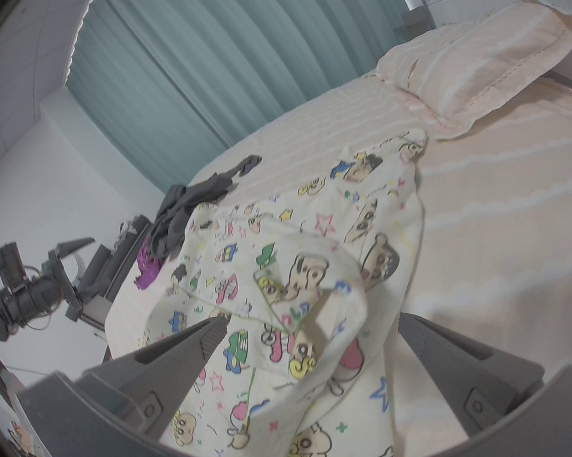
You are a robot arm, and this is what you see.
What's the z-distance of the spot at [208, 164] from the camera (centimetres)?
143.1 cm.
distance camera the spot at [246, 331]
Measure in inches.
7.4 in.
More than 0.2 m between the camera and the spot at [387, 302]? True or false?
False.
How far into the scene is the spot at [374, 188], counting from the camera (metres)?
0.182 m.
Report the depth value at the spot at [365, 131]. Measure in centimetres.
31.1 cm.
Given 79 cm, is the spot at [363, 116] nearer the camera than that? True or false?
True.
